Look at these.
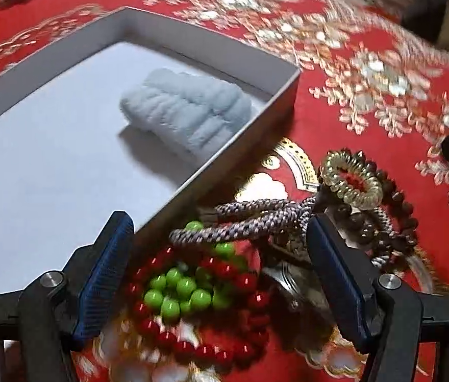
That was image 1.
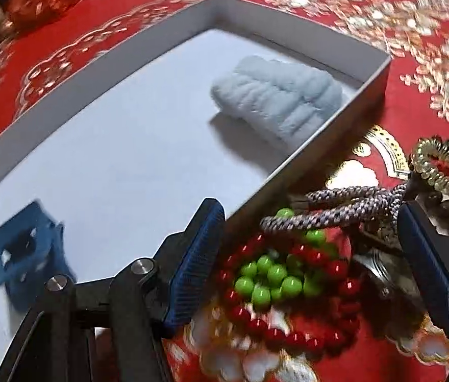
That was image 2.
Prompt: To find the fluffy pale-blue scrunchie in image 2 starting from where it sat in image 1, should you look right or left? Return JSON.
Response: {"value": "right"}

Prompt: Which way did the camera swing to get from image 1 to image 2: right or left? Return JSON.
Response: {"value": "left"}

